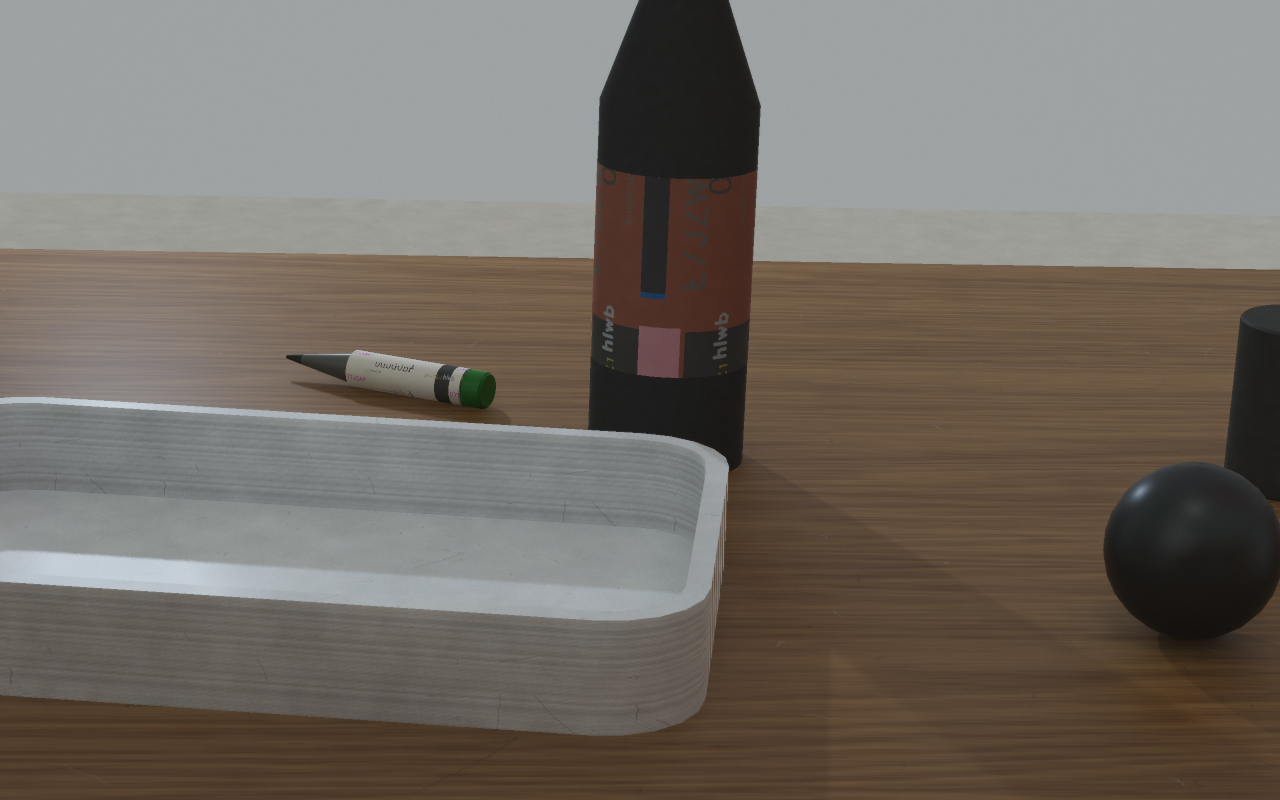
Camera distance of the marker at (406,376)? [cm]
approximately 103.2 centimeters
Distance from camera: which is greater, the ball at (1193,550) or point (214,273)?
point (214,273)
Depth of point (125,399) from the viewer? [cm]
approximately 102.1 centimeters
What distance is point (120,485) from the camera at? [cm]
approximately 89.9 centimeters
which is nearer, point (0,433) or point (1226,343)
point (0,433)
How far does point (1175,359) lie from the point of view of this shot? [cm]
approximately 114.3 centimeters
